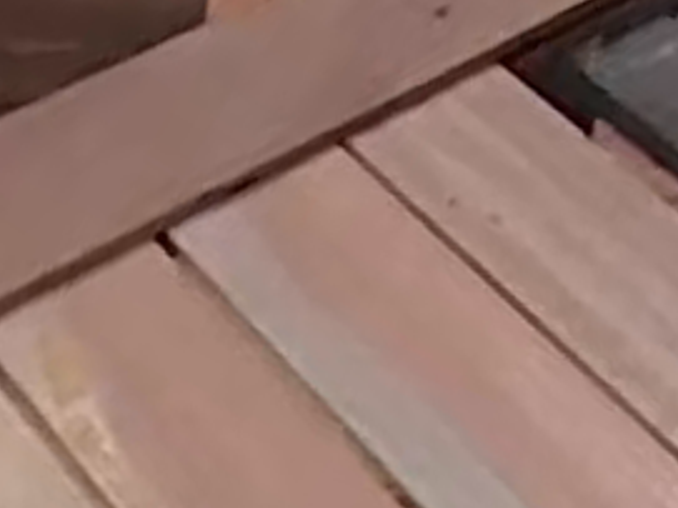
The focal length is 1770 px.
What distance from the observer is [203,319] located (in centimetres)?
89.3

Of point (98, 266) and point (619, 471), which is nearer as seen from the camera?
point (619, 471)

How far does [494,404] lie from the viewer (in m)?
0.85

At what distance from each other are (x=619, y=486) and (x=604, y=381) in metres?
0.06

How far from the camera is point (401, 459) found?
2.741 ft

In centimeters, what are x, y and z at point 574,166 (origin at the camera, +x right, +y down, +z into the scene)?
(13.1, -4.9, 97.7)

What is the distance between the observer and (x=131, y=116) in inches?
41.80

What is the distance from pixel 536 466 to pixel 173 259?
22.9 cm

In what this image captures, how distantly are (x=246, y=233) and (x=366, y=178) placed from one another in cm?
8.1

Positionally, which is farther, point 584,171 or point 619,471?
point 584,171

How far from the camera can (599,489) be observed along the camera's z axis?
2.693ft

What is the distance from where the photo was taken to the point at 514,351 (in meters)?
0.87

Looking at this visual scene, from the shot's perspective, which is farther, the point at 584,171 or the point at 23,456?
the point at 584,171

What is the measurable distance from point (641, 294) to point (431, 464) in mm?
156

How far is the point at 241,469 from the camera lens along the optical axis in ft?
2.73

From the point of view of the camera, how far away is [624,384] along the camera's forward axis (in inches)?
33.89

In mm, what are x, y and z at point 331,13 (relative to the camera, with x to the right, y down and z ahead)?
(-5, -150, 1108)

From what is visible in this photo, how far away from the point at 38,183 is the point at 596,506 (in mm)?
385

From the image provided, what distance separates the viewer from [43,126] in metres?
1.03

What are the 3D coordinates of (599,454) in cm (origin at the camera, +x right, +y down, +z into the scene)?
(12.3, 9.5, 83.3)
